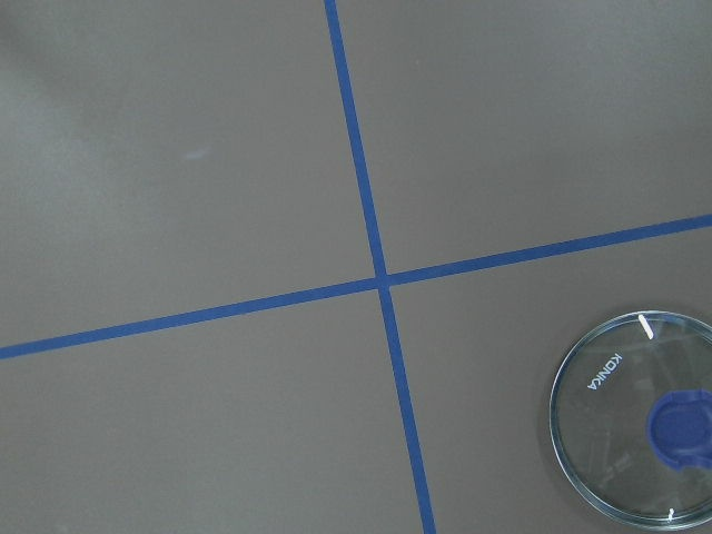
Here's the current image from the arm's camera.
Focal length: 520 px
Q1. Give the 3D distance separating pixel x=391, y=118 and pixel x=451, y=196. Roughly is fine.
A1. 4 inches.

Q2. Camera-to-pixel x=268, y=170 range? Roughly is fine.
A2. 18 inches.

Q3. Given 13 inches, is pixel x=346, y=45 nearer the camera than that? True or false?
A3. False.

Q4. Need depth of pixel x=586, y=70 from the camera. Roughly is fine.
A4. 18 inches.

Q5. From where this photo was taken, how far away is pixel x=194, y=285? Roughly is fine.
A5. 18 inches.

Q6. How much distance separates the camera from pixel x=451, y=196? Roughly is fine.
A6. 18 inches.

